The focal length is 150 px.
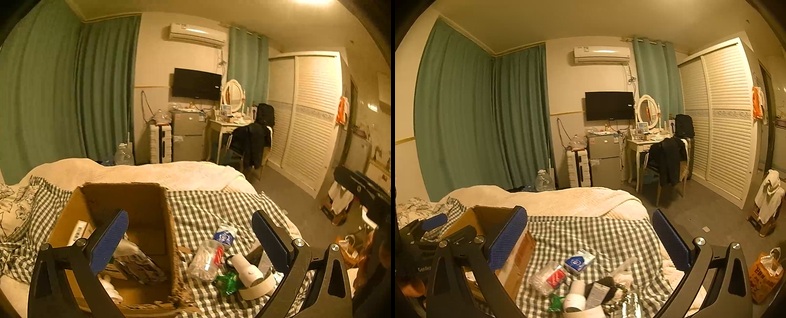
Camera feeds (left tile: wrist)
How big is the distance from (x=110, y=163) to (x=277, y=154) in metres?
2.648

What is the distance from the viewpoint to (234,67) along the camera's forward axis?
1.998m

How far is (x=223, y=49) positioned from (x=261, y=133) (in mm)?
1652

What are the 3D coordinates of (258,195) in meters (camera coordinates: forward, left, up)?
(0.534, -0.270, -0.110)

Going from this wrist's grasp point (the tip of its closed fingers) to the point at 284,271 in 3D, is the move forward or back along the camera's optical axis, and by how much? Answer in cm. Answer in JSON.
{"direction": "back", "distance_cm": 7.7}

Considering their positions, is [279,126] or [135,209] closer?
[135,209]

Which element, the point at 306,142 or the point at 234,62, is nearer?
the point at 306,142

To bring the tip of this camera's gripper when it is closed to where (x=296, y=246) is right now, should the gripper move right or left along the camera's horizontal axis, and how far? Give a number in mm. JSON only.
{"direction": "right", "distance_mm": 59}

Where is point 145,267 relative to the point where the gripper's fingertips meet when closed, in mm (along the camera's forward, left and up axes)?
(98, 82, -153)

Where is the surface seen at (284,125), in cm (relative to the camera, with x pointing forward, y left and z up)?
(209.2, -159.2, 71.7)

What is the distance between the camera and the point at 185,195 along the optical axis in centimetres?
50.6

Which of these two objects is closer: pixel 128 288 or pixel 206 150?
pixel 128 288

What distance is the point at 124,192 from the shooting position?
34.2 centimetres

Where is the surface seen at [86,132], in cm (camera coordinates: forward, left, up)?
(189.6, 158.7, 54.4)

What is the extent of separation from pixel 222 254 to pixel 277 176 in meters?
2.311

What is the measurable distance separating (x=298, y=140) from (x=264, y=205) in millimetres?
2047

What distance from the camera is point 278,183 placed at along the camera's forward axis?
195.3 centimetres

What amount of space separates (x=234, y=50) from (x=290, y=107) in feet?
4.292

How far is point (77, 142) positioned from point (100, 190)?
2171 millimetres

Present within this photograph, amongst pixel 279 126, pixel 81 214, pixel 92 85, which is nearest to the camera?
pixel 81 214

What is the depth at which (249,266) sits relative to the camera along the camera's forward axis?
0.827ft

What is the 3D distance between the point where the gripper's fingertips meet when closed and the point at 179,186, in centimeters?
46.3

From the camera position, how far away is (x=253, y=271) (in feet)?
0.763

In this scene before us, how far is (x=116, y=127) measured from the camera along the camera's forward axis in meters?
2.037

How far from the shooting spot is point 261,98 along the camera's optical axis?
2.331 metres

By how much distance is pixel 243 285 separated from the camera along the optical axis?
23.3 centimetres

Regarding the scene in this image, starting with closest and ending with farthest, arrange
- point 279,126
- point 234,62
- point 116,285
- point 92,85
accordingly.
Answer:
point 116,285
point 92,85
point 234,62
point 279,126
